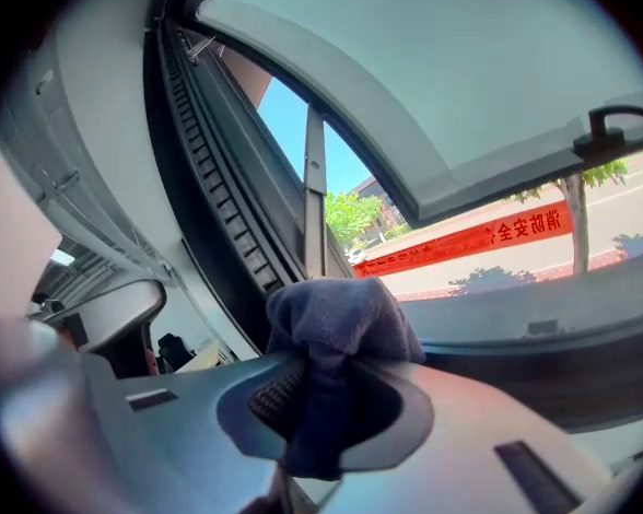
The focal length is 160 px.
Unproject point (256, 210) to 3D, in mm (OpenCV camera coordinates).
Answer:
(-50, -36, 120)

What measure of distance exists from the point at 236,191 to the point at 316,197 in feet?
0.299

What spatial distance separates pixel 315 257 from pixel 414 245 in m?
3.613

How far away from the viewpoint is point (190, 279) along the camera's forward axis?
2.095 meters

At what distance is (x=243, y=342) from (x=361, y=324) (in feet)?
9.834

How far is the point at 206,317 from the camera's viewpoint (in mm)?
2192

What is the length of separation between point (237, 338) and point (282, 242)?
9.628ft

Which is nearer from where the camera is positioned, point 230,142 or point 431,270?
point 230,142

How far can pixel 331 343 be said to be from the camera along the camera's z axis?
0.080 meters

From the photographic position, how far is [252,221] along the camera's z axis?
11.9 cm

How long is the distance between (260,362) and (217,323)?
2.889m

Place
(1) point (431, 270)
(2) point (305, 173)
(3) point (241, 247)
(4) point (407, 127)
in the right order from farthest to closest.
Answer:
1. (1) point (431, 270)
2. (4) point (407, 127)
3. (2) point (305, 173)
4. (3) point (241, 247)

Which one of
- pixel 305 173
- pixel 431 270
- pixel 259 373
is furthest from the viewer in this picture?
pixel 431 270

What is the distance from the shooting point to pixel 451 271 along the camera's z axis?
283.5cm

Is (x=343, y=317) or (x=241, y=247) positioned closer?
(x=343, y=317)

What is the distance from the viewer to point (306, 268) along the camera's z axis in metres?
0.153

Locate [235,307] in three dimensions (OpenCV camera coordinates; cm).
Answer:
(-7.1, 4.1, 12.4)

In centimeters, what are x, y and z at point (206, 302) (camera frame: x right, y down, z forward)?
(-176.0, 66.5, 218.5)

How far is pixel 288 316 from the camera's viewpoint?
98 millimetres

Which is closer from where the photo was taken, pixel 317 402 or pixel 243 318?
pixel 317 402

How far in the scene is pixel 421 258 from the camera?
3217 mm

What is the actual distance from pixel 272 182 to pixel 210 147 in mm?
77

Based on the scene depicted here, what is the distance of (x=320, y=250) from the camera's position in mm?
169
